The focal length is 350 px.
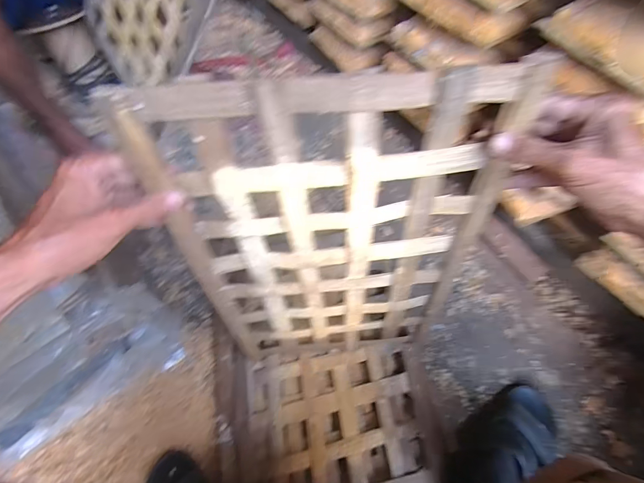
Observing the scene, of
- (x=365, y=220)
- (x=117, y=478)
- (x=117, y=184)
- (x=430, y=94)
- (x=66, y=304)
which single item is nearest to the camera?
(x=430, y=94)

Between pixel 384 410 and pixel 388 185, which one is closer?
pixel 388 185

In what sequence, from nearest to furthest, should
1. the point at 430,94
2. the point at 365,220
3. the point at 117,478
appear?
the point at 430,94 < the point at 365,220 < the point at 117,478

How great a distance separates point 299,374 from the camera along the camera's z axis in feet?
2.180

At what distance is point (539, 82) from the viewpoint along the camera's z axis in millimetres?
270

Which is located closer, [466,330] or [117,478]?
[117,478]

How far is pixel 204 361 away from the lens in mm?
693

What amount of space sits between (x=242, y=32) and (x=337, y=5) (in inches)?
20.36

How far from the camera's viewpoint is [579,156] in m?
0.272

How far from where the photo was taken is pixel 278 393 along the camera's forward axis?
25.69 inches

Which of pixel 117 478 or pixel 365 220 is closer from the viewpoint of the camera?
pixel 365 220

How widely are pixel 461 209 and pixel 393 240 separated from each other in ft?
0.271

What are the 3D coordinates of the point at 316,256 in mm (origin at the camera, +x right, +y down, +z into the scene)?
(-7, 18, 427)

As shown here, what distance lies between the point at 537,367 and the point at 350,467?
0.414 meters

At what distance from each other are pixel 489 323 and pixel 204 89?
706mm

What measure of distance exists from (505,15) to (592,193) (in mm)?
448

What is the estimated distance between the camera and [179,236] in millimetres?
383

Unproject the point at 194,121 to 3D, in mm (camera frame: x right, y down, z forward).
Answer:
(-102, -95, 280)

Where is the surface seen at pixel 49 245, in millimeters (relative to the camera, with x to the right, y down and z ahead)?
(-208, 3, 268)

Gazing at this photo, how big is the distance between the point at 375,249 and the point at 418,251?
0.055 m

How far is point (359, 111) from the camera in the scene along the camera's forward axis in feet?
0.928

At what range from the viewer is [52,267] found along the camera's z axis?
271 mm

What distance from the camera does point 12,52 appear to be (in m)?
0.730
